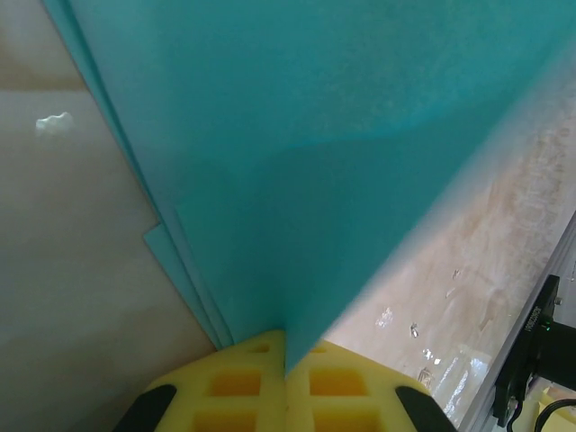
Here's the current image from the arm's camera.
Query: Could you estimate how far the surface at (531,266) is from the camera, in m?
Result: 0.339 m
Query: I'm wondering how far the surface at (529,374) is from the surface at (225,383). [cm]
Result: 40.4 cm
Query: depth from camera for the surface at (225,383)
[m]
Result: 0.071 m
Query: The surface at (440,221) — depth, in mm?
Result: 157 mm
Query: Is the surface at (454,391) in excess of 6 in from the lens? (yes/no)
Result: yes
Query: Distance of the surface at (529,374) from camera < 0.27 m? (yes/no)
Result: no
